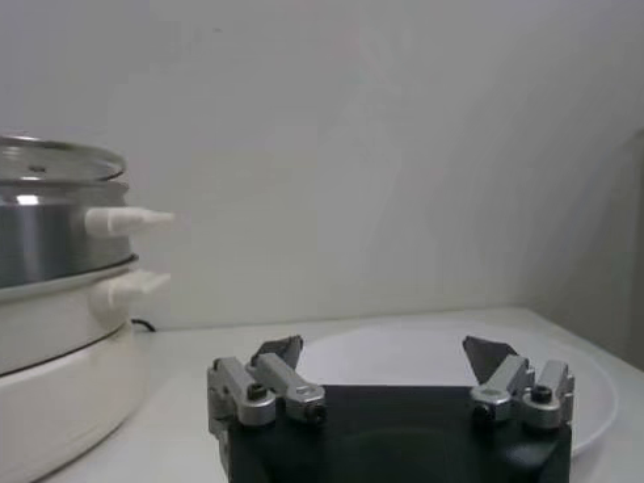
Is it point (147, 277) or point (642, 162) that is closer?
point (147, 277)

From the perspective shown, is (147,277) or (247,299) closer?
(147,277)

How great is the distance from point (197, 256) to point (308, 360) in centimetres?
32.2

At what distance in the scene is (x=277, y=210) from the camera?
0.70 meters

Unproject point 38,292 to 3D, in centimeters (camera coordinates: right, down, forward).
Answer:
(-19.9, 3.6, 32.3)

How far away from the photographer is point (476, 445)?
124 millimetres

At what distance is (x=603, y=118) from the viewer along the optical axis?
0.67 metres

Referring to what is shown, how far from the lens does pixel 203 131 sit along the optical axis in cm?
69.1

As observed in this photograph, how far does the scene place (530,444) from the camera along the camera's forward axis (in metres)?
0.12

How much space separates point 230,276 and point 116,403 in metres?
0.33

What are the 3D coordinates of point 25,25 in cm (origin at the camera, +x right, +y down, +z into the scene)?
(-43.8, -32.1, 68.4)

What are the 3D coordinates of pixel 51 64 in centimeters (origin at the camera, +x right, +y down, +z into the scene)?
(-40.4, -26.6, 68.8)

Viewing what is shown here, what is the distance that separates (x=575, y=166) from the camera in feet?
2.22

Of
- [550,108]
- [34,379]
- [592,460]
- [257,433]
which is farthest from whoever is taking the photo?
[550,108]

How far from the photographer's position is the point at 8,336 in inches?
12.35

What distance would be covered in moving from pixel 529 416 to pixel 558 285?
656 millimetres

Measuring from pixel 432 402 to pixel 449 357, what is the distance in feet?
1.21

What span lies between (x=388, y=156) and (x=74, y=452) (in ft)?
1.77

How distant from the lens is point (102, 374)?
375 mm

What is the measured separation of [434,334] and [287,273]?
268 millimetres

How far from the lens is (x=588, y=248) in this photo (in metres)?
0.69

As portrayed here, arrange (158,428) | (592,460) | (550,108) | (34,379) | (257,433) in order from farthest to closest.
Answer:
(550,108) > (158,428) > (34,379) > (592,460) > (257,433)

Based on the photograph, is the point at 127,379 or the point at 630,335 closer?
the point at 127,379
